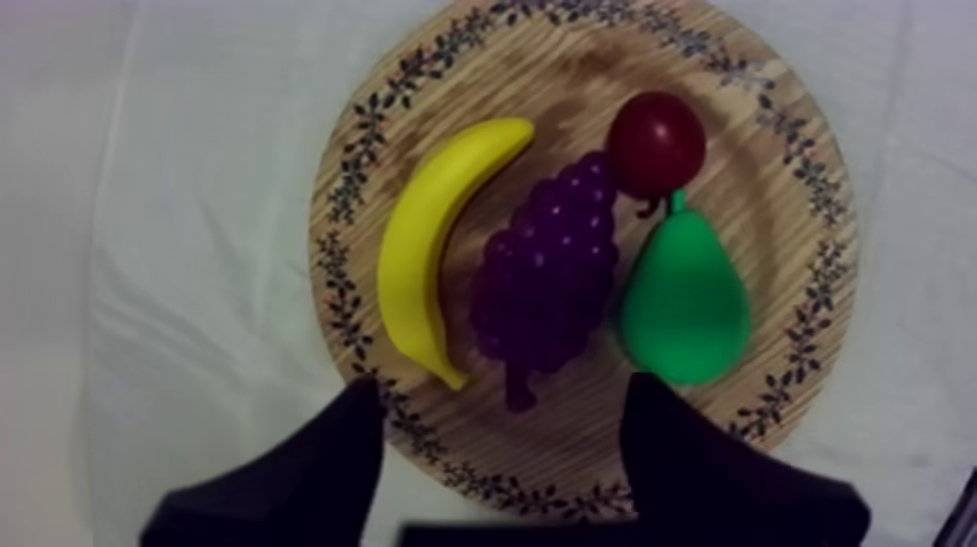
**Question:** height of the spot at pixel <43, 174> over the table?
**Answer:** It's 0.060 m up.

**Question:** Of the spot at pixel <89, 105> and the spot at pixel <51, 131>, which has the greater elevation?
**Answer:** The spot at pixel <51, 131> is higher.

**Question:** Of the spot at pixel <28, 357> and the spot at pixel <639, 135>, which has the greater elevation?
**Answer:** The spot at pixel <28, 357> is higher.

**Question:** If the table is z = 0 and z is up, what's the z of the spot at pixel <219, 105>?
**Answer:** It's 0.000 m up.

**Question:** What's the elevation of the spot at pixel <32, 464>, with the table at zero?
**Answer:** It's 0.073 m up.

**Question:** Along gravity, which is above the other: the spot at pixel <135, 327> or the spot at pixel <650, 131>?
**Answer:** It's the spot at pixel <650, 131>.

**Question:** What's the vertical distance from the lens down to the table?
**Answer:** It's 0.317 m up.

